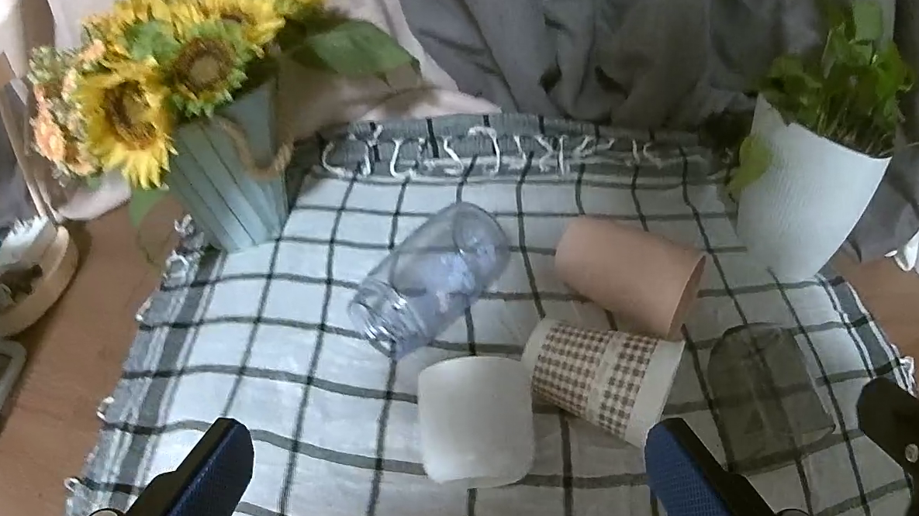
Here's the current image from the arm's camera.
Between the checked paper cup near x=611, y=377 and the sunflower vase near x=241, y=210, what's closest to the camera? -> It's the checked paper cup.
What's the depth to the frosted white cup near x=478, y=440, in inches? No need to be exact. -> Looks like 9 in.
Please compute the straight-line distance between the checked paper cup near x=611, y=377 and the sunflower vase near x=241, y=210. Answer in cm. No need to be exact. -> About 35 cm apart.
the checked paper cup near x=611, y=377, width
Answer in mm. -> roughly 55 mm
